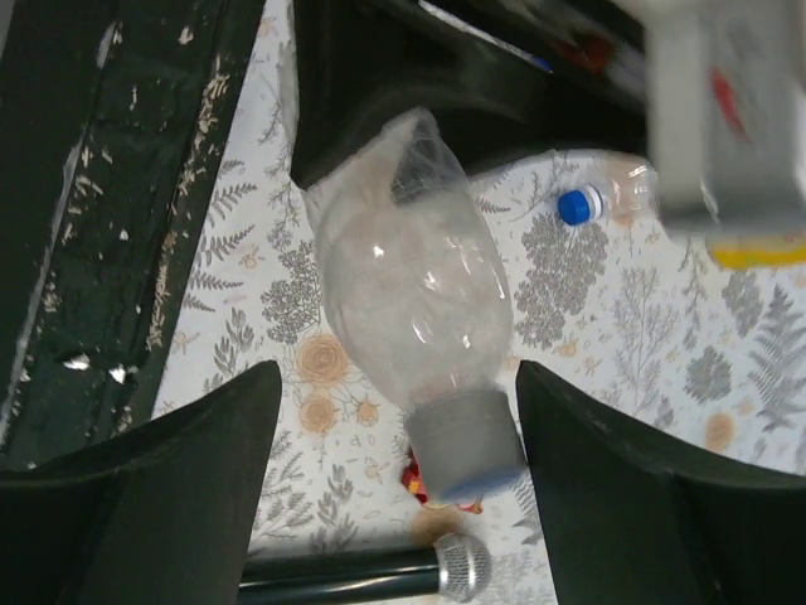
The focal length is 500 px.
If the arm drove the camera straight at either of the bottle cap at [466, 440] or the blue cap at [574, 208] at the same speed, which would leave more time to stop before impact?
A) the blue cap B) the bottle cap
Answer: A
Treated as a south-up map, would the bottle cap at [466, 440] lie to the north of the blue cap at [574, 208]?
A) no B) yes
Answer: B
